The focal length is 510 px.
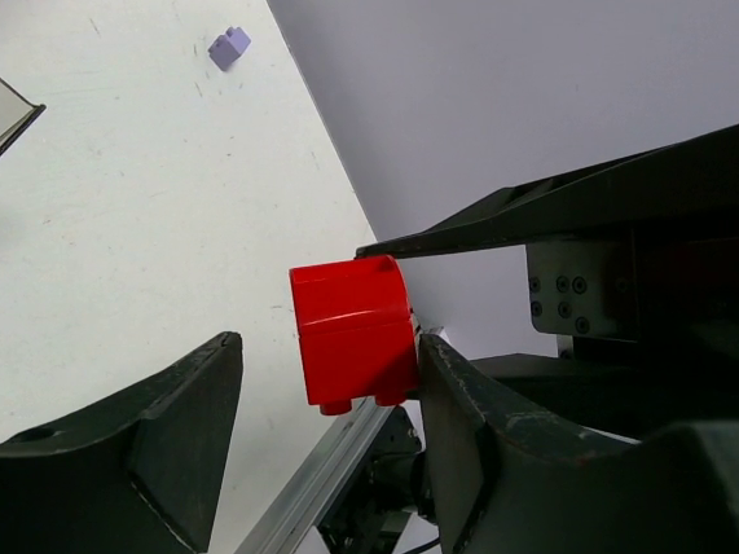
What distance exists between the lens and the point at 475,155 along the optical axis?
666 millimetres

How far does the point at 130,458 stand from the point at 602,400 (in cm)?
13.2

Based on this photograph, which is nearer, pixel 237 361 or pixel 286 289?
pixel 237 361

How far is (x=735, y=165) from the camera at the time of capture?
0.13 meters

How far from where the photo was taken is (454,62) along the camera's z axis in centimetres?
62.7

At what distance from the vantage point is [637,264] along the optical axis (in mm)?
169

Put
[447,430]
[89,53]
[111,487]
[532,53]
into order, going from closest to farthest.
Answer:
[111,487]
[447,430]
[89,53]
[532,53]

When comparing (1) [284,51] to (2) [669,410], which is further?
(1) [284,51]

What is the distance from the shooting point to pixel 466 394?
0.313ft

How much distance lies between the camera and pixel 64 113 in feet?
1.24

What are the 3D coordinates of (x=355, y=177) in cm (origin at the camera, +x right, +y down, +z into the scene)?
(-2.1, -14.4, 74.4)

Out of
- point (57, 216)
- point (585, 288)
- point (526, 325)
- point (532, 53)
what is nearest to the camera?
point (585, 288)

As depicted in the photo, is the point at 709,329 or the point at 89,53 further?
the point at 89,53

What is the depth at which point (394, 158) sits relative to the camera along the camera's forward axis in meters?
0.71

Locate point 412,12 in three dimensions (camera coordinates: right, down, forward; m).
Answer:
(0.051, -0.321, 0.621)

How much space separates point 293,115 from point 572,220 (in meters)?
0.52

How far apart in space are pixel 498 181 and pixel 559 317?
50.0 centimetres

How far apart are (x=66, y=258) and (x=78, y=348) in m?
0.07

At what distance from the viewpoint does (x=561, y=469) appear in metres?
0.05

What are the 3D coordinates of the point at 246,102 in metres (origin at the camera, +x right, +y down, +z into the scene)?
(-0.135, -0.190, 0.553)

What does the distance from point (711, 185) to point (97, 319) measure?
370 mm

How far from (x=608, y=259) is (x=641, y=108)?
485 millimetres

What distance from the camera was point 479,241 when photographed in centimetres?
16.1
